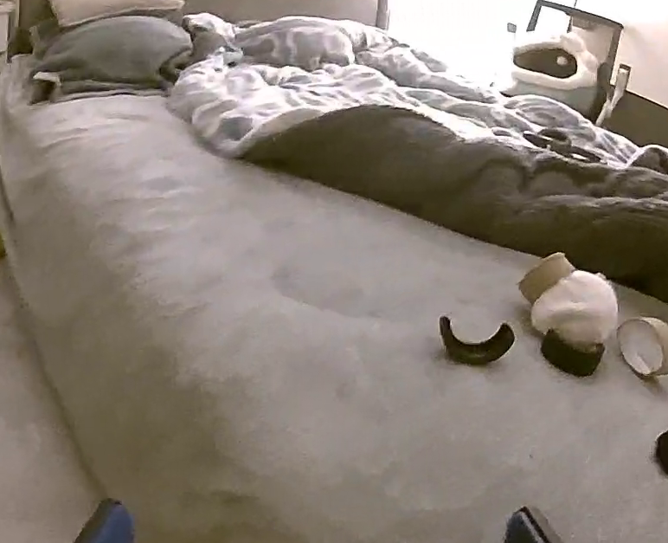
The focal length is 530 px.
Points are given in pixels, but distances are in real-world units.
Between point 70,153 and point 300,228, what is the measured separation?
0.422 meters

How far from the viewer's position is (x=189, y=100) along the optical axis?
84.4 centimetres

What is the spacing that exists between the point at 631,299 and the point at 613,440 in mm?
241

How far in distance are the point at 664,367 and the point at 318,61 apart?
138.4cm

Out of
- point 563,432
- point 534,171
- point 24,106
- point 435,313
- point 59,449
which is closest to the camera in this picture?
point 563,432

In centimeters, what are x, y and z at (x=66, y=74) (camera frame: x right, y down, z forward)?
(-56.7, -45.1, 100.3)

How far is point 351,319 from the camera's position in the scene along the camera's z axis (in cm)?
37.8

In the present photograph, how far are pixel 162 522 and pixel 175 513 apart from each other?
4.3 centimetres

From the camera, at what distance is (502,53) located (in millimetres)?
2167

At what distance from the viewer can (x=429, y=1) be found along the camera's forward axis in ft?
7.845

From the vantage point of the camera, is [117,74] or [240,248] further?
[117,74]

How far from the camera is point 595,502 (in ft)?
0.803

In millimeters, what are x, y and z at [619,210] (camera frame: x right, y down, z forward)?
(296, -74, 499)

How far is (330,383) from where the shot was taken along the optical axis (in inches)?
12.54

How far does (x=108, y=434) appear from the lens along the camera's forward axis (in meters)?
0.491

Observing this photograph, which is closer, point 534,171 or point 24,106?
point 534,171

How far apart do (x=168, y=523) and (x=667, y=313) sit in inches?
20.11

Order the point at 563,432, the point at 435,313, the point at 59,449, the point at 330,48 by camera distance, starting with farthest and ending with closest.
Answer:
the point at 330,48 → the point at 59,449 → the point at 435,313 → the point at 563,432

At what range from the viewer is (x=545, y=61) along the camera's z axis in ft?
6.482

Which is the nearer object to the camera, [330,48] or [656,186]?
[656,186]

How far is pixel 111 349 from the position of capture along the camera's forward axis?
464mm

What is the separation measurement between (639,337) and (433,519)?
0.258 meters

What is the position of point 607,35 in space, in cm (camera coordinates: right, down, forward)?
(119.3, -109.5, 197.3)
